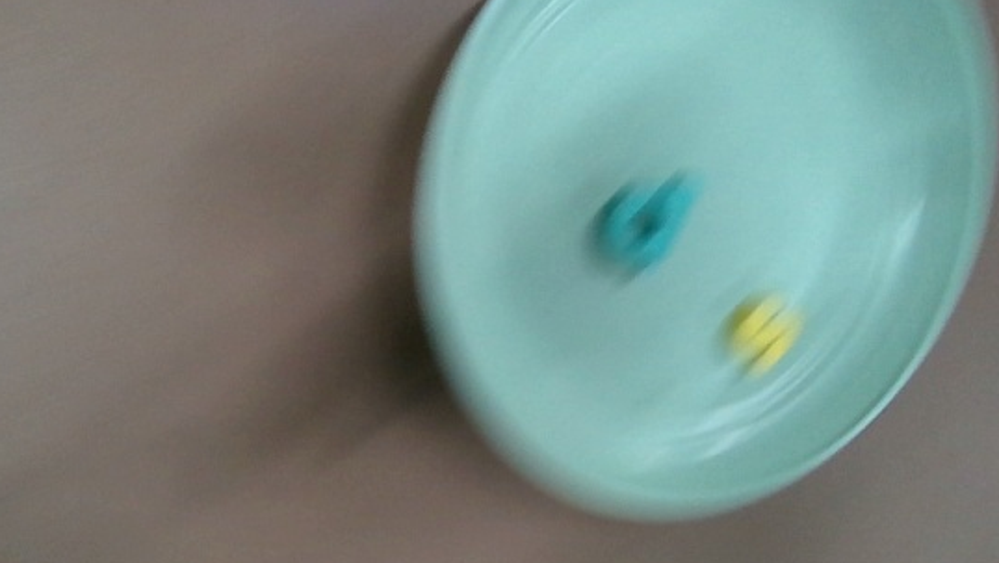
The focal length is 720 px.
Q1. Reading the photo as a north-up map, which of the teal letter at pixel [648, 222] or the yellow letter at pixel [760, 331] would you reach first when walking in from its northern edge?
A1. the teal letter

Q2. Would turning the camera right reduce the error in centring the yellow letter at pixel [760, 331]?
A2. yes

